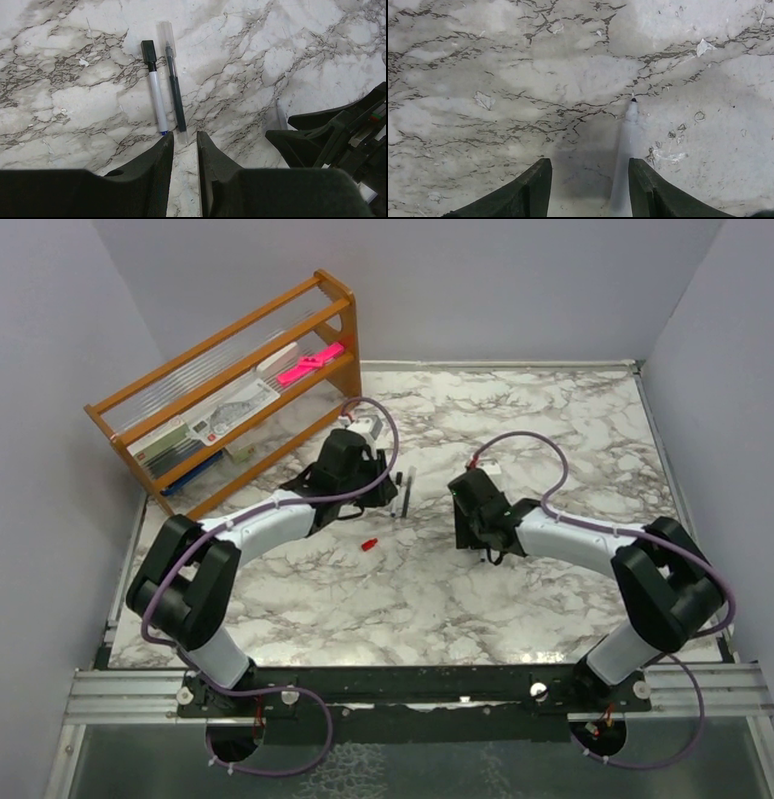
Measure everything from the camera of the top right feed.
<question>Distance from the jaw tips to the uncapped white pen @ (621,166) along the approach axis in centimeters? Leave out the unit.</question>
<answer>0.6</answer>
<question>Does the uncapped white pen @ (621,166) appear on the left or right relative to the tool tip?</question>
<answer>right</answer>
